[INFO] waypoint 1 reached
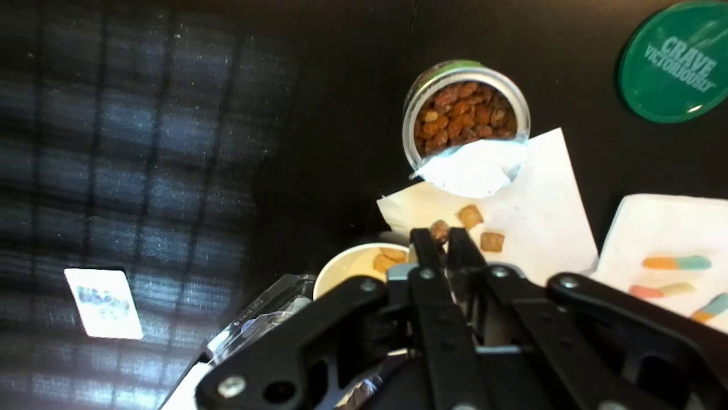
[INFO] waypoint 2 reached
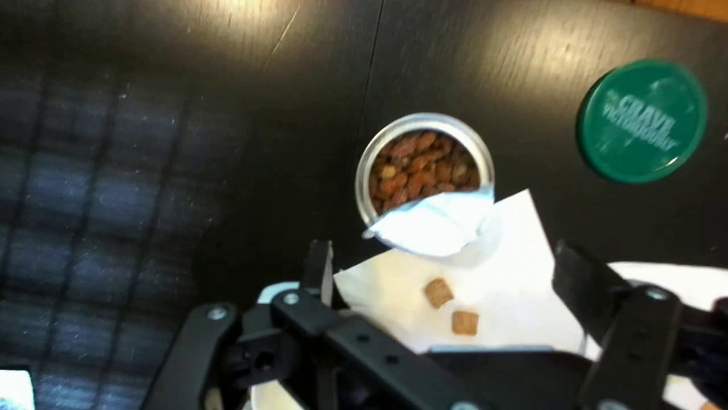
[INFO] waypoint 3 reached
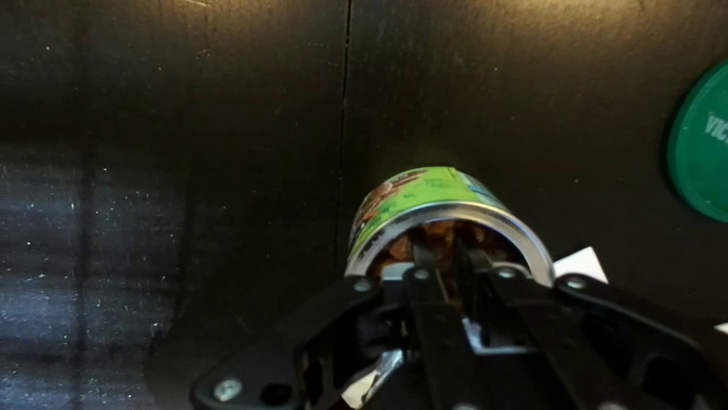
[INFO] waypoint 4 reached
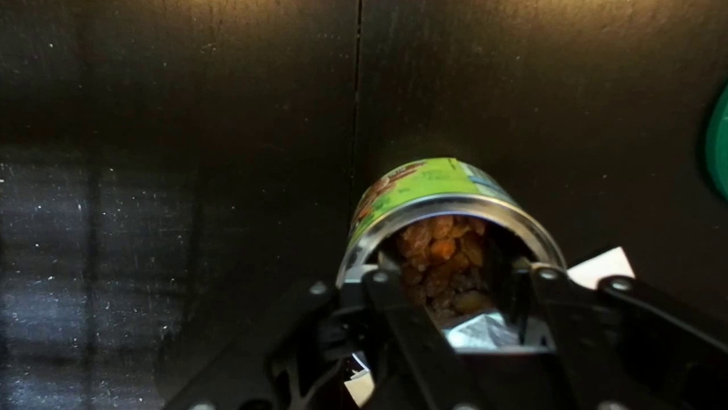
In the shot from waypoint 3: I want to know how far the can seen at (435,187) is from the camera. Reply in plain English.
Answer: The depth of the can seen at (435,187) is 6.9 inches.
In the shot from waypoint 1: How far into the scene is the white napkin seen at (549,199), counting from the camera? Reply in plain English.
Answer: The camera sees the white napkin seen at (549,199) at a depth of 14.3 inches.
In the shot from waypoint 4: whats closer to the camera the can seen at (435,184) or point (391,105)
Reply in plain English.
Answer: Of the can seen at (435,184) and point (391,105), the shallower in depth is the can seen at (435,184).
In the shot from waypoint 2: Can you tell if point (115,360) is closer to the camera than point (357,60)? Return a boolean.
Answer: false
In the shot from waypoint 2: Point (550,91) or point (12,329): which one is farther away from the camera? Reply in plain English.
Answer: From the camera's viewpoint, the farther of point (550,91) and point (12,329) is point (12,329).
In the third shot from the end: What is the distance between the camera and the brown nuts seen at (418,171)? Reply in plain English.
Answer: The z-distance from the camera to the brown nuts seen at (418,171) is 12.1 inches.
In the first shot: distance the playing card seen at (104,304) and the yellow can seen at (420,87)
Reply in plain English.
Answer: A string stretched from the playing card seen at (104,304) to the yellow can seen at (420,87) would measure 15.9 inches.
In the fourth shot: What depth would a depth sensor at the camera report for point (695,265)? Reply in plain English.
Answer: The z-distance from the camera to point (695,265) is 8.2 inches.
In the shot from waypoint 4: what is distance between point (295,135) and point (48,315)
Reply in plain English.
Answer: The distance separating point (295,135) and point (48,315) is roughly 7.1 inches.
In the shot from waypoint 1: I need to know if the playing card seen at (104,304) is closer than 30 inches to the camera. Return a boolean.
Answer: true
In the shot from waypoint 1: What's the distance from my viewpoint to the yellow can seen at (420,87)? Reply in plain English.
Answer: The yellow can seen at (420,87) lies at roughly 11.1 inches from the camera.
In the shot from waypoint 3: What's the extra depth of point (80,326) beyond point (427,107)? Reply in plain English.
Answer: Point (80,326) sits deeper in the scene than point (427,107), by 1.8 inches.
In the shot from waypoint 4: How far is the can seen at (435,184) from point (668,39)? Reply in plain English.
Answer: A string stretched from the can seen at (435,184) to point (668,39) would measure 4.7 inches.
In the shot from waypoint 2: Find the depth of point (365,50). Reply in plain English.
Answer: Point (365,50) sits 12.0 inches from the camera.
